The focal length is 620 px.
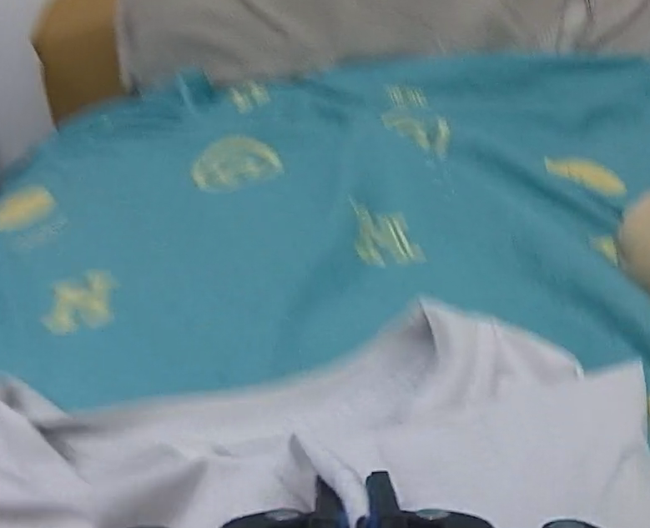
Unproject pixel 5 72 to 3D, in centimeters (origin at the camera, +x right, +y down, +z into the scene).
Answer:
(-54.7, -34.3, 93.4)

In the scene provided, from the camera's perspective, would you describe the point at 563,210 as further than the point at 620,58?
No

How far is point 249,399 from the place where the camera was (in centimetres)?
25.9

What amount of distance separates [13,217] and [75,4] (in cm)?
45.5

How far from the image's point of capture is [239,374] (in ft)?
0.956

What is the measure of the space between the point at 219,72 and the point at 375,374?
56.5cm

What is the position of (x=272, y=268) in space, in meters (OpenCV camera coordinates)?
(-0.032, 0.002, 0.372)

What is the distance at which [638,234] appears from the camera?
30.6 cm

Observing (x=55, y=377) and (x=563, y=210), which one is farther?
(x=563, y=210)

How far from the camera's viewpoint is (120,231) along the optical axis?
0.448 m

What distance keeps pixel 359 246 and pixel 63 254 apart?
0.725ft

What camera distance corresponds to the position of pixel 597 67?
0.641 m

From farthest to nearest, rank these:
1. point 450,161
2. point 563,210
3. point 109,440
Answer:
point 450,161 > point 563,210 > point 109,440

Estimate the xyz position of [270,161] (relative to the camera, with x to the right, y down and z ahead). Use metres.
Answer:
(-0.046, -0.088, 0.521)

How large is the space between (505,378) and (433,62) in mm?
521

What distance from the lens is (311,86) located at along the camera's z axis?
0.659 metres

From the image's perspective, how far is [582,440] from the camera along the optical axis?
19.1cm

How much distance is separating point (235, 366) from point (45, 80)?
2.337ft

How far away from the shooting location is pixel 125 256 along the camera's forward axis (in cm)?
41.3

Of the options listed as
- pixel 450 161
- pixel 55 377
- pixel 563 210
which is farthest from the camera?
pixel 450 161

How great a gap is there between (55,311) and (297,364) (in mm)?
175

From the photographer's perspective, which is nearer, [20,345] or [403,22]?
[20,345]

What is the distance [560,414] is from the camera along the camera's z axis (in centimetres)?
20.2
